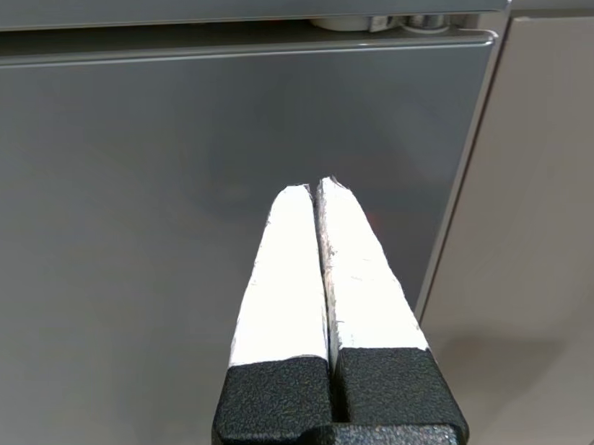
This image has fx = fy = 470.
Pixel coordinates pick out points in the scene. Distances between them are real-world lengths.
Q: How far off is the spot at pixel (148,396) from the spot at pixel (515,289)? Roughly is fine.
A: approximately 36 cm
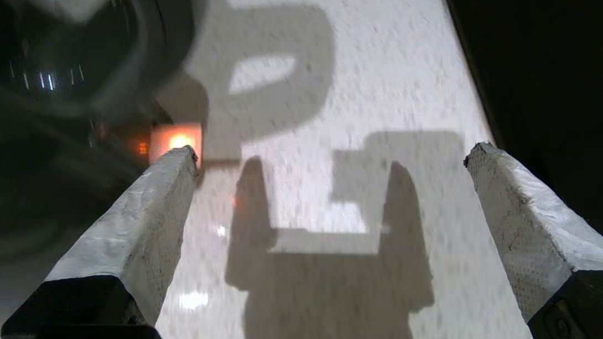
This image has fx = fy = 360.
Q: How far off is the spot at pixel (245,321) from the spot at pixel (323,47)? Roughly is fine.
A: approximately 15 cm
